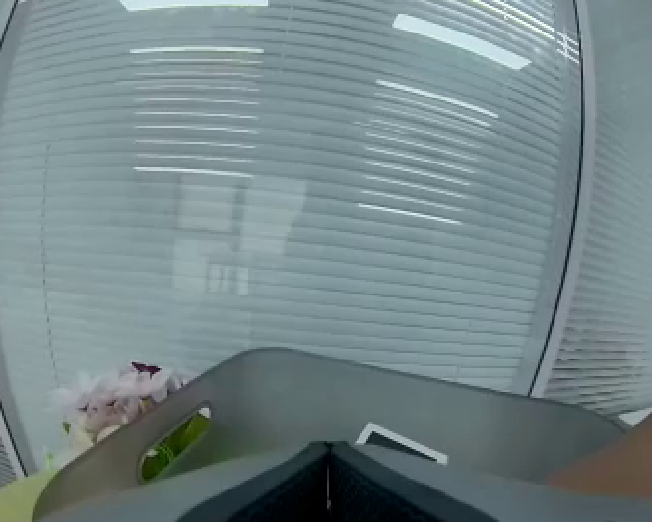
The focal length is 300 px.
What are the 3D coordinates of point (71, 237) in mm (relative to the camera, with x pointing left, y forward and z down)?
(411, 401, -49)

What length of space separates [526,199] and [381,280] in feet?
0.990

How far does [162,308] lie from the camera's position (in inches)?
16.97

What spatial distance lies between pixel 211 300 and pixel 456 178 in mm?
428

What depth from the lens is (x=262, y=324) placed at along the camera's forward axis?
45.0 cm

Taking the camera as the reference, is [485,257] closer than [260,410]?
No

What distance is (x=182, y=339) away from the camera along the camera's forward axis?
439 millimetres

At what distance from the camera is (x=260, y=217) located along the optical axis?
43.2cm

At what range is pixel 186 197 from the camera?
1.369 feet

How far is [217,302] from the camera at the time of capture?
1.440ft

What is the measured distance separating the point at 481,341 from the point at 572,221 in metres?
0.283

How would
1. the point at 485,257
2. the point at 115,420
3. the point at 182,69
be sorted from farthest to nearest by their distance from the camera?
1. the point at 485,257
2. the point at 182,69
3. the point at 115,420

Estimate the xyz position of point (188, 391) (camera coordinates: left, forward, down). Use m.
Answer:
(0.104, 0.197, 0.095)

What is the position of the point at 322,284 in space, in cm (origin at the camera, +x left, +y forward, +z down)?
(0.6, 45.2, 3.6)

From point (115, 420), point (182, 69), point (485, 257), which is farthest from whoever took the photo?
point (485, 257)

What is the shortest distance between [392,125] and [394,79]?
7.4 centimetres

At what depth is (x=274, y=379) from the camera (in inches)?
10.74

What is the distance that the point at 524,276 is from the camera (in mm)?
485

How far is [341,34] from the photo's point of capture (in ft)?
1.343

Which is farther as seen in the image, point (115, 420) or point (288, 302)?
point (288, 302)

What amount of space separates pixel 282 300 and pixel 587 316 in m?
0.612

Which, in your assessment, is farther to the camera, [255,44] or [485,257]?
[485,257]

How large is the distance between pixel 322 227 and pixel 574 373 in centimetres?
61.7
